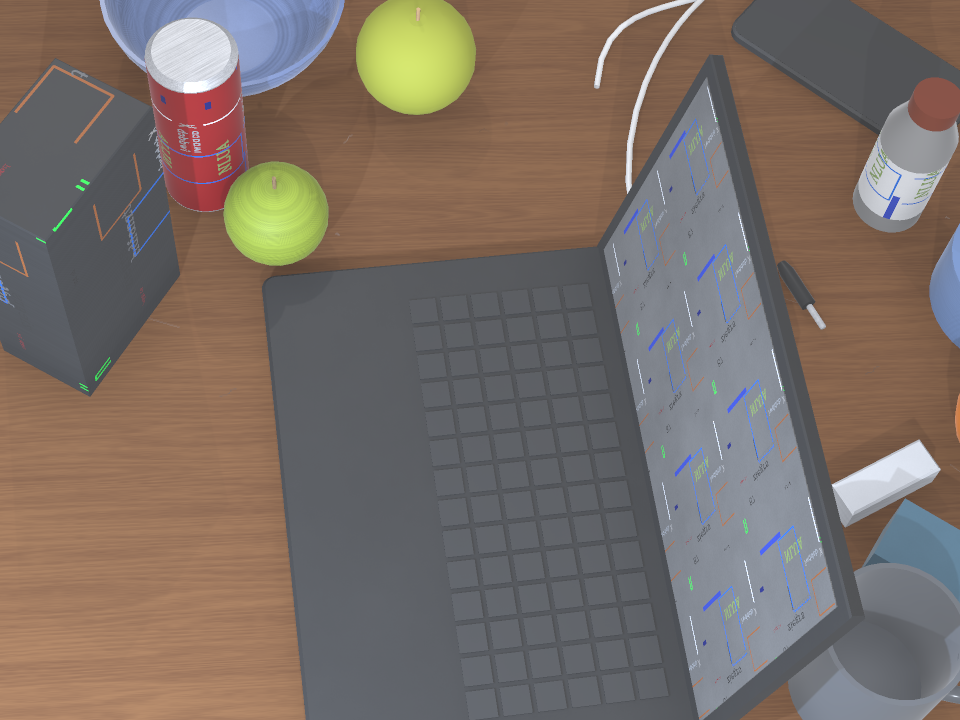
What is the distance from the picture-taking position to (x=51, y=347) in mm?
1026

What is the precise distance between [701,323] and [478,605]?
201 millimetres

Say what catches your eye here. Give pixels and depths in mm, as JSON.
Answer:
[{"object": "block", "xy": [884, 482], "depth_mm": 1046}, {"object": "plug", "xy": [799, 290], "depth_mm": 1117}]

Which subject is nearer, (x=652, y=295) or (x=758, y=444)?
(x=758, y=444)

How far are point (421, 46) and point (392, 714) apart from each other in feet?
1.350

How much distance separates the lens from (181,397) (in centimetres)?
106.6

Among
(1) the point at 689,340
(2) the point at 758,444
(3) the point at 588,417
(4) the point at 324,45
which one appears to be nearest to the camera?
(2) the point at 758,444

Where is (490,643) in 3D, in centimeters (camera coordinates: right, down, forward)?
(0.6, 15.7, 99.5)

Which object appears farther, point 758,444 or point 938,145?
point 938,145

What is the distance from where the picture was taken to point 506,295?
1097 mm

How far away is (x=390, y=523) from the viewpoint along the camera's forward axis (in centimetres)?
102.4

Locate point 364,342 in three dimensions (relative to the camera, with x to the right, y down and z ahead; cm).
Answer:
(-6.9, -1.1, 107.7)

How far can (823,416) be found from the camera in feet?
3.568

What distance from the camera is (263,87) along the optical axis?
44.09 inches

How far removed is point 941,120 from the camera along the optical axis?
105.5 cm

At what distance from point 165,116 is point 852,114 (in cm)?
45.5

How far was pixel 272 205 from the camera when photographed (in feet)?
3.492

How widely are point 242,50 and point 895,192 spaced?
432mm
